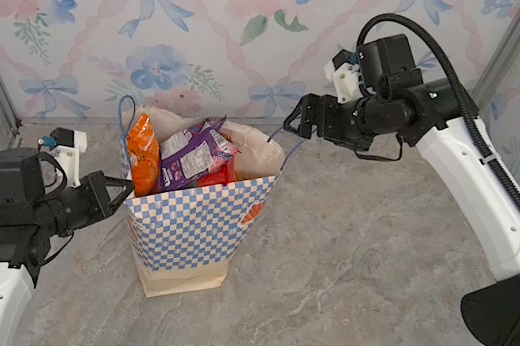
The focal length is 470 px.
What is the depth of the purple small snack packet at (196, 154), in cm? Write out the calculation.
True size ≈ 14.0 cm
Edge pixels: (161, 169), (231, 138)
Size in pixels = √((231 − 161)² + (169 − 138)²) = 77 px
Depth = focal length × true size / size in pixels = 470 × 14.0 / 77 = 85.5 cm
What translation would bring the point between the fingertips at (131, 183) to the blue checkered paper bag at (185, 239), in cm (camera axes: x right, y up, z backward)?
8.5, -9.7, -5.0
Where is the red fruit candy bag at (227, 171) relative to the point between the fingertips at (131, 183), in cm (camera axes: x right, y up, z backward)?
15.6, 1.9, -3.8
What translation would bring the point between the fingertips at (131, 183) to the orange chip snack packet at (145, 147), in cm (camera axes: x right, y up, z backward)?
1.1, 6.2, -7.8
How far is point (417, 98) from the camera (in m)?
0.551
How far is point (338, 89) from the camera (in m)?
0.723
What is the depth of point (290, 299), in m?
0.930
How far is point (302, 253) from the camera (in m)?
0.995
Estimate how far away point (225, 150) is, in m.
0.799
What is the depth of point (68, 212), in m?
0.647
